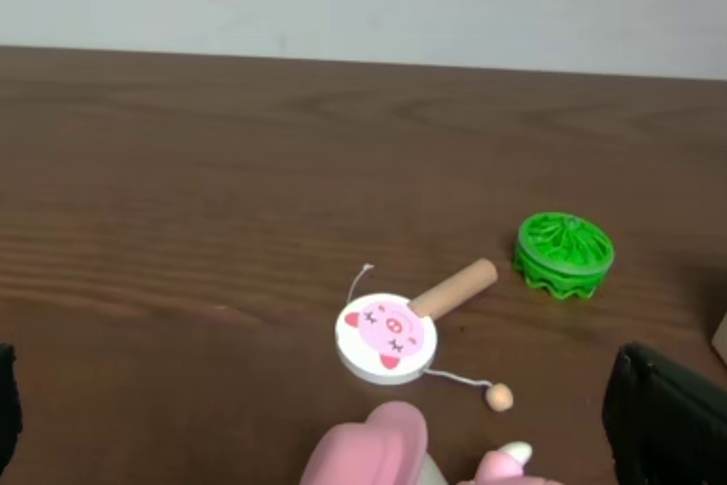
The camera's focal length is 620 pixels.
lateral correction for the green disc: Right.
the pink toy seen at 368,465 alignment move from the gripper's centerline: 0.8 inches right; 4.2 inches down.
